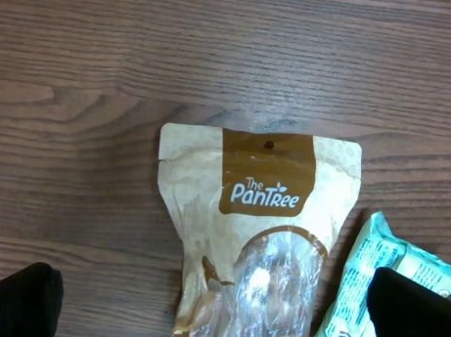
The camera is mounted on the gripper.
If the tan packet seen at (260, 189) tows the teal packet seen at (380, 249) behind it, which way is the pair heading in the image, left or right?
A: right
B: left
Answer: B: left
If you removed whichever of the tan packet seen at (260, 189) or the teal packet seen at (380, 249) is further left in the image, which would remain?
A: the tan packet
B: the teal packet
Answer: B: the teal packet
